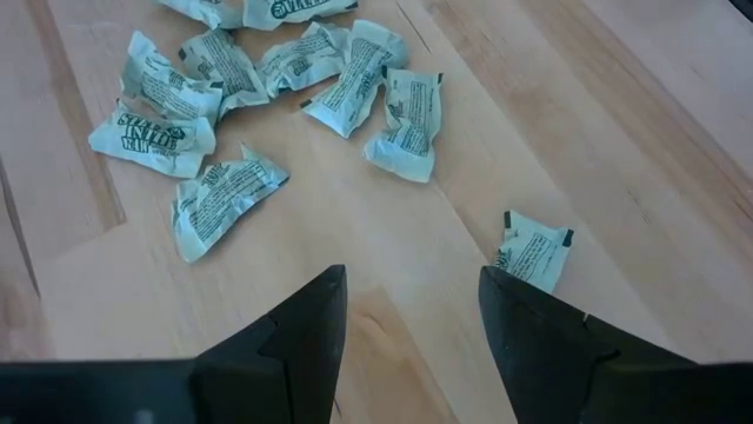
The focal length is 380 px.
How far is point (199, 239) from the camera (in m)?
0.16
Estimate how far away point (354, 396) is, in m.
0.15
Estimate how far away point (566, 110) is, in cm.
18.1
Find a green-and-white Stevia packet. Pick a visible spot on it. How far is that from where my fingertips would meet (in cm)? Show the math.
Where the fingertips would meet: pixel (415, 284), depth ~ 11.0 cm
Green-and-white Stevia packet: pixel (168, 146), depth ~ 17.1 cm
Ahead = object depth - fingertip depth = 17.1 - 11.0 = 6.1 cm
Right of the fingertips ~ -10.6 cm
Down from the fingertips ~ -5.1 cm
Straight-line distance = sqrt(ahead**2 + right**2 + down**2) = sqrt(6.1**2 + (-10.6)**2 + (-5.1)**2) = 13.3 cm
